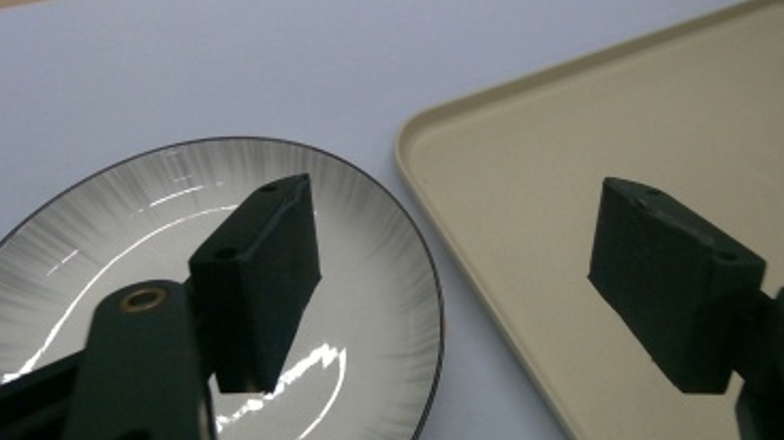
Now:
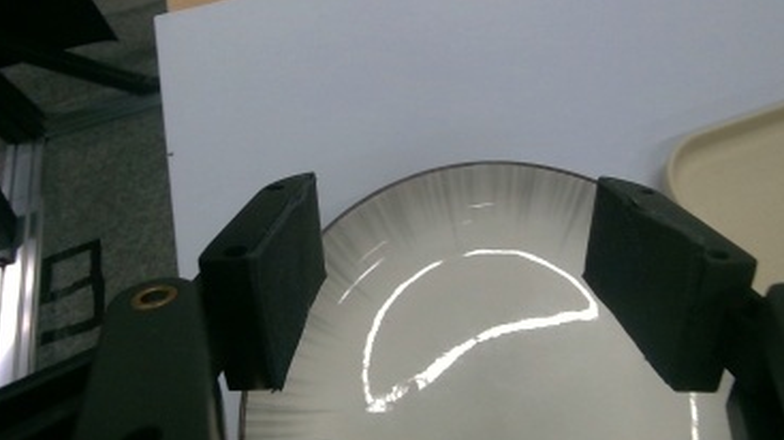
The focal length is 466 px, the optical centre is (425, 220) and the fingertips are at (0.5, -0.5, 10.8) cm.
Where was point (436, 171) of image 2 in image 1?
[170, 149]
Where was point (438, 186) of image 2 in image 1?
[175, 162]
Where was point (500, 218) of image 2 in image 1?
[238, 187]
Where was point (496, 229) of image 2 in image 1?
[236, 198]
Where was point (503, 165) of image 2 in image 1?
[234, 141]
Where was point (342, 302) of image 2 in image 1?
[60, 268]
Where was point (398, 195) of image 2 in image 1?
[130, 170]
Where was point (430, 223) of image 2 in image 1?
[170, 195]
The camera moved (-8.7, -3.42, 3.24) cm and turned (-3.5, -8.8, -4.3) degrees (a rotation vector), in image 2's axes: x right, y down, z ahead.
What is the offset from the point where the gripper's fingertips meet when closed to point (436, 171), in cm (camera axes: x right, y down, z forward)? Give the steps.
Match in image 1: (170, 149)
Lens distortion: small
With the camera's turn undone = (170, 149) rotated by (3.5, 8.8, 4.3) degrees = (261, 110)
Shift in x = 261 - 436 = -175 px
Pixels from centre = 261 - 425 = -164 px
Depth = (focal length × move right - pixels from centre × move ahead) / shift = (466 × (-8.7) - (-164) × 3.24) / (-175) = (-4054.2 - (-531.36)) / (-175) = -3522.84 / (-175) = 20.1 cm
Right of the camera = (x - centre x) × depth / focal length = (436 - 425) × 20.1 / 466 = 0.5 cm
Down from the camera = (y - centre y) × depth / focal length = (171 - 220) × 20.1 / 466 = -2.1 cm
From the fingertips = (right, down, depth) - fingertips = (0.5, -2.1, 20.1) - (0.5, -0.5, 10.8) = (0.0, -1.6, 9.3) cm
Between the fingers? no
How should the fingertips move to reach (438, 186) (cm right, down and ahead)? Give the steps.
Match in image 1: (175, 162)
Lens distortion: small
With the camera's turn undone = (175, 162) rotated by (3.5, 8.8, 4.3) degrees = (264, 123)
Shift in x = 264 - 438 = -174 px
Pixels from centre = 264 - 425 = -161 px
Depth = (focal length × move right - pixels from centre × move ahead) / shift = (466 × (-8.7) - (-161) × 3.24) / (-174) = (-4054.2 - (-521.64)) / (-174) = -3532.56 / (-174) = 20.3 cm
Right of the camera = (x - centre x) × depth / focal length = (438 - 425) × 20.3 / 466 = 0.6 cm
Down from the camera = (y - centre y) × depth / focal length = (186 - 220) × 20.3 / 466 = -1.5 cm
From the fingertips = (right, down, depth) - fingertips = (0.6, -1.5, 20.3) - (0.5, -0.5, 10.8) = (0.1, -1.0, 9.5) cm
Between the fingers? no
